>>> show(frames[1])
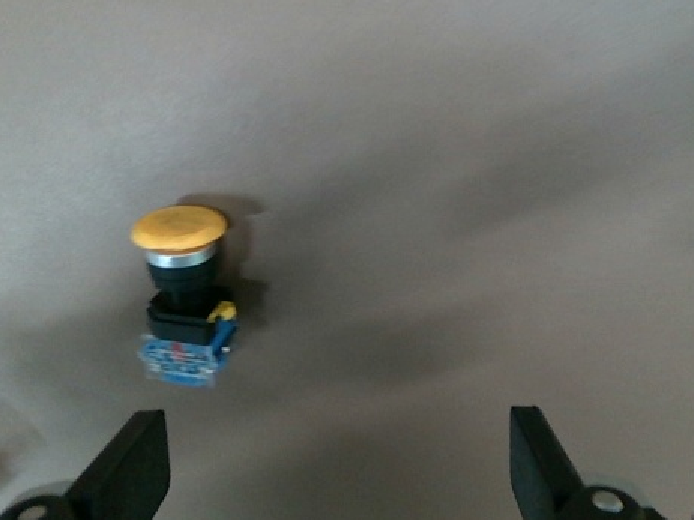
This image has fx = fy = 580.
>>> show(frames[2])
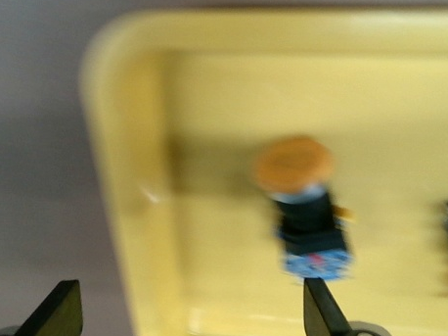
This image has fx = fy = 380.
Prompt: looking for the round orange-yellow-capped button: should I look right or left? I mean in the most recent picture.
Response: Right.

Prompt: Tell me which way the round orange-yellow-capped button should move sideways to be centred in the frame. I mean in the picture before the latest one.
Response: Right.

